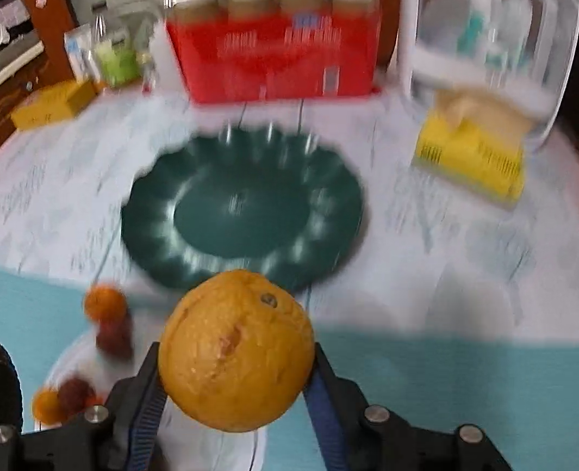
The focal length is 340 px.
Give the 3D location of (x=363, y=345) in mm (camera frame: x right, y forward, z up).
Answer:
(60, 248, -85)

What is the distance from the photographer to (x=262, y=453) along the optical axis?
197mm

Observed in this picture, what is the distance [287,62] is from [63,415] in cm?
47.6

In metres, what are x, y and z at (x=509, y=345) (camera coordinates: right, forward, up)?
(0.202, 0.240, -0.090)

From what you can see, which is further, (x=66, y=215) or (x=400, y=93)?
(x=400, y=93)

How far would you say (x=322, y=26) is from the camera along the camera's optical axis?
36.8 centimetres

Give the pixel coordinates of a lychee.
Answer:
(114, 338)

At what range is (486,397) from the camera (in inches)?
8.42

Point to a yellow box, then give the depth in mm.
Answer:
(52, 104), 484 mm

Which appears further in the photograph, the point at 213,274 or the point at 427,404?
the point at 213,274

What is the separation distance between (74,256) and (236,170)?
206mm

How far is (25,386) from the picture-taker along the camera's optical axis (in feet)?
0.69

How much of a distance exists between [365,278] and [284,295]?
0.632 feet

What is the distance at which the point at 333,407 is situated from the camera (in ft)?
0.26

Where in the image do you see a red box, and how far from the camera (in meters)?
(278, 58), 0.408 meters

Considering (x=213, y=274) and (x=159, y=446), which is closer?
(x=159, y=446)

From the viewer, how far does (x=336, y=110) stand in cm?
46.0

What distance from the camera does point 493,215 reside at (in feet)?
1.09

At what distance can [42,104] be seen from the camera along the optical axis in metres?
0.49

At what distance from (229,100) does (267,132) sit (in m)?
0.13

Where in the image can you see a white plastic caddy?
(490, 36)

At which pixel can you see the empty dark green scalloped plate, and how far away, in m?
[242,210], 0.330 m

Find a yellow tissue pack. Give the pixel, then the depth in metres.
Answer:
(473, 156), 0.317 metres
